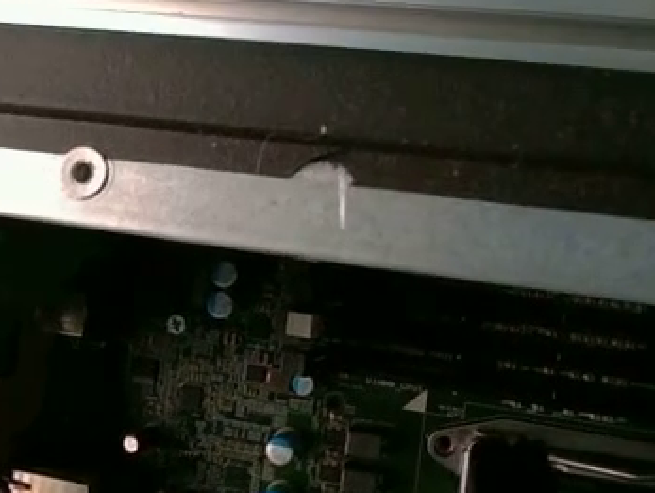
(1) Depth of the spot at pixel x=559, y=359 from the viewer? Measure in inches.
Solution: Depth: 8.0 in.
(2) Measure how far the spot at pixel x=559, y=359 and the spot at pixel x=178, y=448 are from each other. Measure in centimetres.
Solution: Approximately 11.3 cm.
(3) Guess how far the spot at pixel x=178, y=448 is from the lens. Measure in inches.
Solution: Depth: 8.9 in.
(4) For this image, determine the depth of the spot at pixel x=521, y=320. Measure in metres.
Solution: About 0.205 m.
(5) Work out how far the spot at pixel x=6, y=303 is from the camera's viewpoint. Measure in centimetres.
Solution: Approximately 16.7 cm.
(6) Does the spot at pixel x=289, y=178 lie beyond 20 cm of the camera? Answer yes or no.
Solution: no
